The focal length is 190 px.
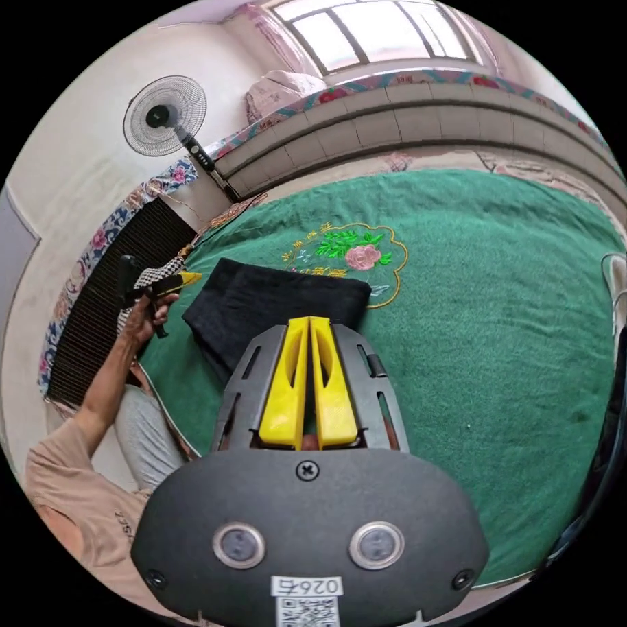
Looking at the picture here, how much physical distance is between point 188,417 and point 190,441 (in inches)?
2.40

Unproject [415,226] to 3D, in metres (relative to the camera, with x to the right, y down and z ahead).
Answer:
(0.222, -0.193, 0.371)

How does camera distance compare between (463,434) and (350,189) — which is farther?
(350,189)

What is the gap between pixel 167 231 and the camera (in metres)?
1.178

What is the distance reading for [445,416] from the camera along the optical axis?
0.190m

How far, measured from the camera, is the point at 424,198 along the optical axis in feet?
1.318

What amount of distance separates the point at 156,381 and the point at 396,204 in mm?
948

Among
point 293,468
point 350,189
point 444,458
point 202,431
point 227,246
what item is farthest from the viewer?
point 227,246

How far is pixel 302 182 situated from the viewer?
0.851m

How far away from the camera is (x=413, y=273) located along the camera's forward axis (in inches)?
12.52

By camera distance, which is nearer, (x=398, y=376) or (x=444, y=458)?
(x=444, y=458)

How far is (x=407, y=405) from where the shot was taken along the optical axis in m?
0.222

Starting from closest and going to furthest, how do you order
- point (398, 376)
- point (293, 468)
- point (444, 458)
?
point (293, 468), point (444, 458), point (398, 376)

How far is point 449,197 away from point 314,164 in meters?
1.276

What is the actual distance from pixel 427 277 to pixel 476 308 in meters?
0.099

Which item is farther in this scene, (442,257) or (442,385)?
(442,257)

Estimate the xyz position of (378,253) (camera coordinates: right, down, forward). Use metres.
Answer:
(0.134, -0.126, 0.382)

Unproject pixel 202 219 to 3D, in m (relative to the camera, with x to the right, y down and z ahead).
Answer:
(-0.962, -0.831, 1.437)

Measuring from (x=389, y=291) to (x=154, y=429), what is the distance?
72.0 centimetres

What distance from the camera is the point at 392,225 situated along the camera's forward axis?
1.330 feet

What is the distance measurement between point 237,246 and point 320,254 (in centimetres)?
48.2

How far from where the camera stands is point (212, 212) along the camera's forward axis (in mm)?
1528

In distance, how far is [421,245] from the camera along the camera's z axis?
338 millimetres
